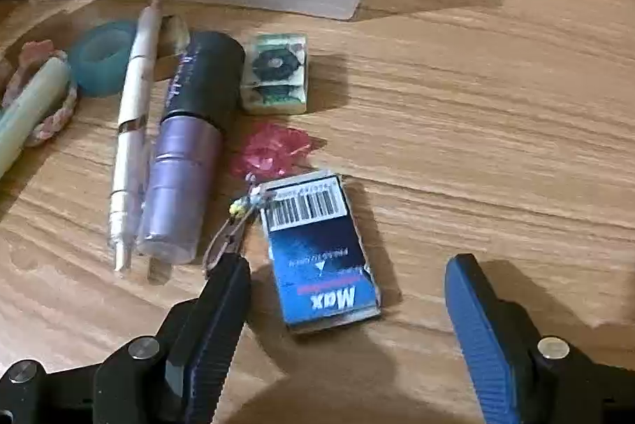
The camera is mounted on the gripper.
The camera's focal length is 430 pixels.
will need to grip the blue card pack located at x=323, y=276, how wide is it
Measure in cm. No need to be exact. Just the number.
3
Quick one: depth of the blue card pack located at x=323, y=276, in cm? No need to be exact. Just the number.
12
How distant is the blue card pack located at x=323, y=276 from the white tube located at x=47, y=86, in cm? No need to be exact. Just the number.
15
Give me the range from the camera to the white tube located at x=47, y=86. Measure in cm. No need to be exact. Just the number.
16
